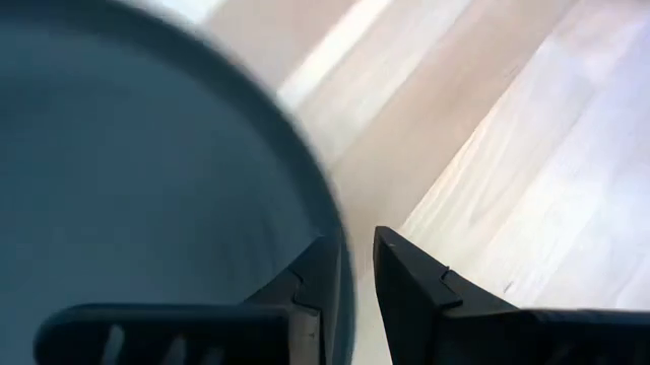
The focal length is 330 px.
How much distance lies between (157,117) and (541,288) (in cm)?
23.3

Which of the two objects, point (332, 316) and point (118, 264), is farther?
point (118, 264)

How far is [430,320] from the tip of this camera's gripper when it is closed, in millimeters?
50

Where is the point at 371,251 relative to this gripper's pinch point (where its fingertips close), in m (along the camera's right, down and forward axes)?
(0.013, 0.016, 0.067)

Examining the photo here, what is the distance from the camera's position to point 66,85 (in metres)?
0.154

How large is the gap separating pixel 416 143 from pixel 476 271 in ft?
0.263

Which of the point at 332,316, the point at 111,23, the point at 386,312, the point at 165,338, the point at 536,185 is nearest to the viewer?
the point at 165,338

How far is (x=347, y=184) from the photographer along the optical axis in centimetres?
17.4

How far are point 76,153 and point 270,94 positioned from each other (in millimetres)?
97

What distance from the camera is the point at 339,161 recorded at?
17.3 cm

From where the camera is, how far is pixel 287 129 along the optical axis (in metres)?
0.169

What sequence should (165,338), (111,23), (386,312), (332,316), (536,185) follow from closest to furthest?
1. (165,338)
2. (332,316)
3. (386,312)
4. (111,23)
5. (536,185)

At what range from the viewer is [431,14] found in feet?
0.596

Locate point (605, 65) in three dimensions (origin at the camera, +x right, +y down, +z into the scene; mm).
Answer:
(172, -75, 202)

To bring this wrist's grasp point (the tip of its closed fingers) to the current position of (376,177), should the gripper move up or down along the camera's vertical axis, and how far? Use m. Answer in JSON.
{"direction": "up", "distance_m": 0.023}

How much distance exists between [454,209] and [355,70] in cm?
9.4

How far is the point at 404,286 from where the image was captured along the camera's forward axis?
0.241 feet

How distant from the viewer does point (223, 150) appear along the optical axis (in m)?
0.165

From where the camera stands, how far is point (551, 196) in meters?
0.194

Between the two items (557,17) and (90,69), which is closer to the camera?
(90,69)

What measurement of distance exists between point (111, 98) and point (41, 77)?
0.031 metres

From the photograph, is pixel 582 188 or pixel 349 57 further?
pixel 582 188

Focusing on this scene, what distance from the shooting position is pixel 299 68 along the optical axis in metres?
0.169

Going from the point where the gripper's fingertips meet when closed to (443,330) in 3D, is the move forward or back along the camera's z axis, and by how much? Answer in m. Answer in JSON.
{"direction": "back", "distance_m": 0.054}

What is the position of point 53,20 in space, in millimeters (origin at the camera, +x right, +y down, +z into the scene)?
(-126, -76, 149)

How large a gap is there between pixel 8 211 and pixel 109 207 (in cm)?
4.3

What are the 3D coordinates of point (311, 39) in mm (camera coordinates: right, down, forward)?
(-9, -76, 170)
